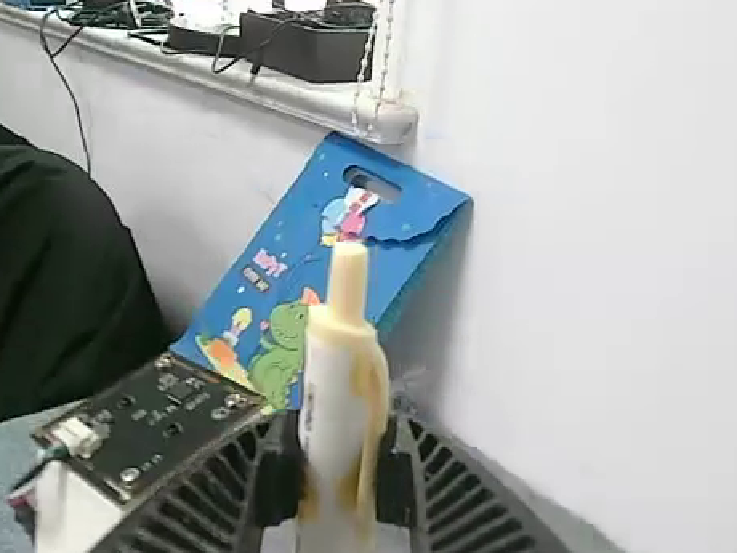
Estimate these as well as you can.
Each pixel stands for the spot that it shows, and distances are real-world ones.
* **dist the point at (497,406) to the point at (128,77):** 738 mm
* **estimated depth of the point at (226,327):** 692 mm
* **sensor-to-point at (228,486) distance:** 105 mm
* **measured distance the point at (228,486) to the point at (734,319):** 436 mm
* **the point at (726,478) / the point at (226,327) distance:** 441 mm
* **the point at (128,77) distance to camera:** 1054 mm
